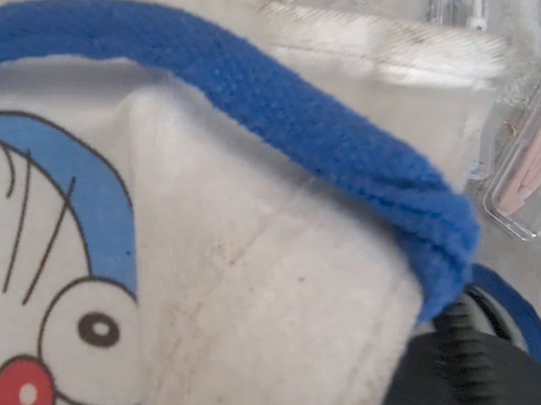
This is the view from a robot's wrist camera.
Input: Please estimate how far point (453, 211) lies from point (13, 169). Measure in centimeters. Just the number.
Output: 10.0
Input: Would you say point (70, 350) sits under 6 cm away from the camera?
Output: No.
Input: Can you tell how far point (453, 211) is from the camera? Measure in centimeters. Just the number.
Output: 11.0
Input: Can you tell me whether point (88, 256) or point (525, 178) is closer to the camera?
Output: point (88, 256)
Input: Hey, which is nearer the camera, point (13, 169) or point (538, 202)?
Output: point (13, 169)
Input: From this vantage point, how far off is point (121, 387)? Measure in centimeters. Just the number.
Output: 11.7
